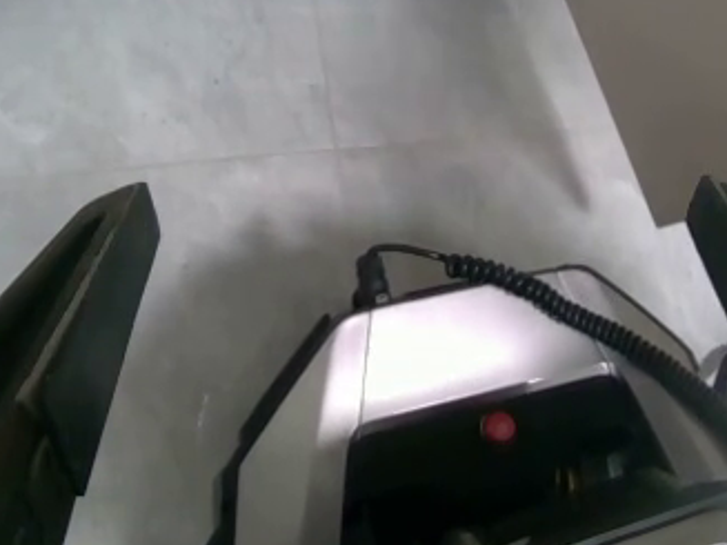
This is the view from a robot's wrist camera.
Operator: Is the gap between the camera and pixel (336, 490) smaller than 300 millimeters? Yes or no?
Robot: No.
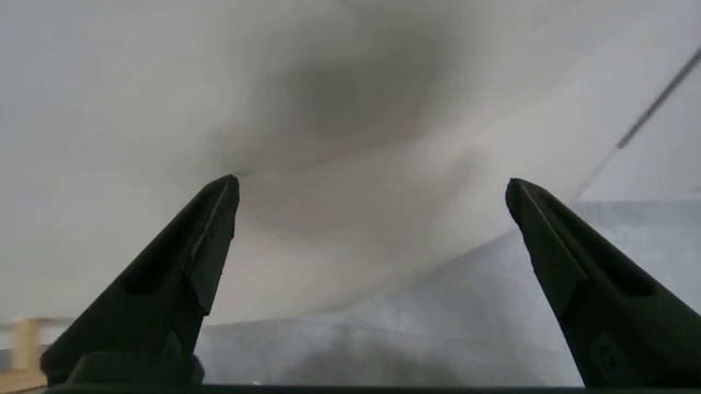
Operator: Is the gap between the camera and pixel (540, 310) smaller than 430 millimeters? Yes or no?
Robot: No.
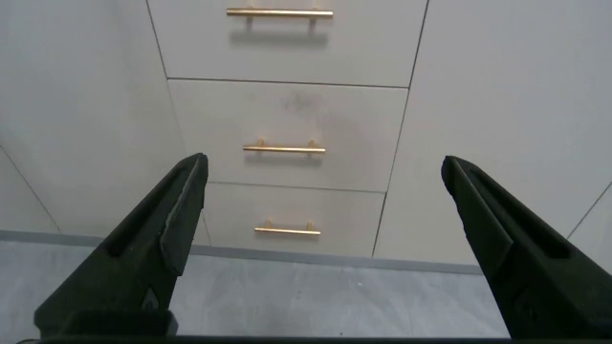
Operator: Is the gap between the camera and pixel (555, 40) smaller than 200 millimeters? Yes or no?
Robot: No.
